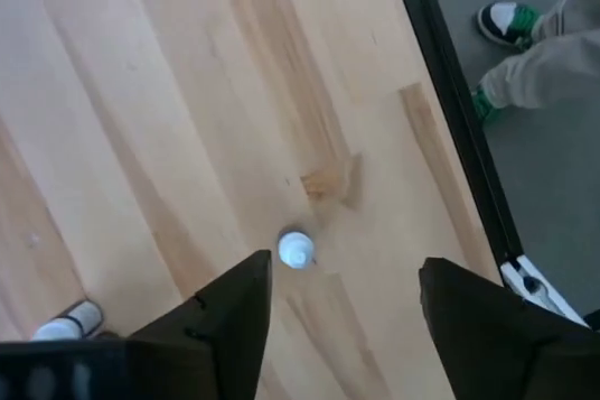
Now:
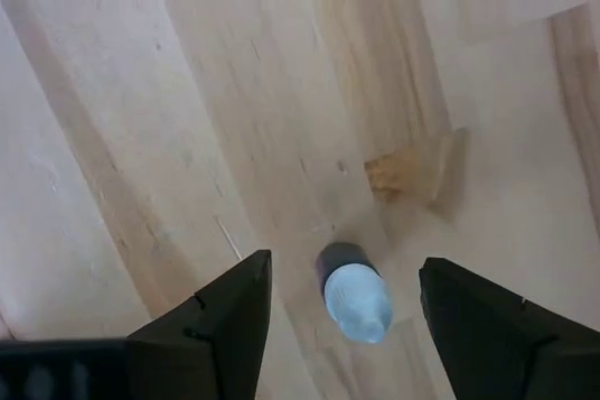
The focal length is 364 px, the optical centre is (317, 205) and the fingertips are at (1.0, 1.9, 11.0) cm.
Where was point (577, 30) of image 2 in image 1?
[416, 96]
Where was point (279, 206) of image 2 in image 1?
[251, 208]
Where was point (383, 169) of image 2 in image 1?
[312, 181]
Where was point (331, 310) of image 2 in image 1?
[288, 269]
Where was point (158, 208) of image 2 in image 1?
[179, 213]
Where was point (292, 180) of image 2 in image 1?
[259, 191]
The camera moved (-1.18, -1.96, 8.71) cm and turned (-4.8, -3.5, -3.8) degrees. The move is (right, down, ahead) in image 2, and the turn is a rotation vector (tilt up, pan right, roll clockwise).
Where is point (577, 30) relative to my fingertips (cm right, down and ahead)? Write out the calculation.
Match in image 1: (416, 96)
Lens distortion: small
With the camera's turn undone = (416, 96) rotated by (4.8, 3.5, 3.8) degrees = (452, 67)
Parallax in x = 452 − 577 = -125 px
Pixels from centre = 452 − 317 = 135 px
Depth = (focal length × move right − pixels from centre × move ahead) ÷ parallax = (364 × (-1.18) − 135 × 8.71) ÷ (-125) = (-429.52 − 1175.85) ÷ (-125) = -1605.37 ÷ (-125) = 12.8 cm
Right of the camera = (x − centre x) × depth ÷ focal length = (577 − 317) × 12.8 ÷ 364 = 9.1 cm
Down from the camera = (y − centre y) × depth ÷ focal length = (30 − 205) × 12.8 ÷ 364 = -6.2 cm
From the fingertips = (right, down, depth) − fingertips = (9.1, -6.2, 12.8) − (1.0, 1.9, 11.0) = (8.1, -8.1, 1.8) cm
Between the fingers? no
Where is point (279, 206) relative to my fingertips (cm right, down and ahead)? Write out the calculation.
Match in image 1: (251, 208)
Lens distortion: small
With the camera's turn undone = (251, 208) rotated by (4.8, 3.5, 3.8) degrees = (275, 174)
Parallax in y = 174 − 206 = -32 px
Pixels from centre = 174 − 205 = -31 px
Depth = (focal length × move down − pixels from centre × move ahead) ÷ parallax = (364 × (-1.96) − (-31) × 8.71) ÷ (-32) = (-713.44 − (-270.01)) ÷ (-32) = -443.43 ÷ (-32) = 13.9 cm
Right of the camera = (x − centre x) × depth ÷ focal length = (279 − 317) × 13.9 ÷ 364 = -1.5 cm
Down from the camera = (y − centre y) × depth ÷ focal length = (206 − 205) × 13.9 ÷ 364 = 0.0 cm
From the fingertips = (right, down, depth) − fingertips = (-1.5, 0.0, 13.9) − (1.0, 1.9, 11.0) = (-2.5, -1.9, 2.9) cm
Between the fingers? no
